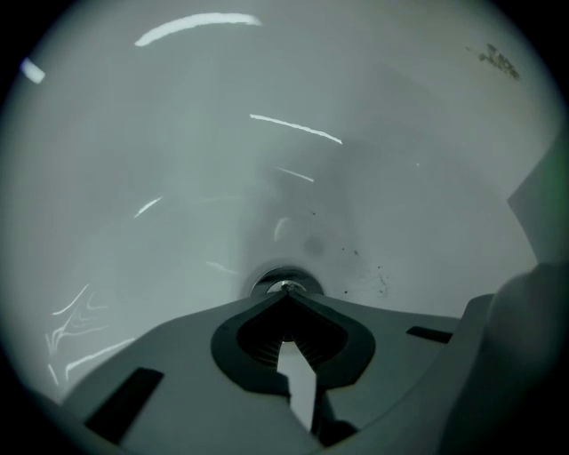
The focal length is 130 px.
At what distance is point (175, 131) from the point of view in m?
0.132

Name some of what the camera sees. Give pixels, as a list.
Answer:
- small round chrome drain stopper (284, 283)
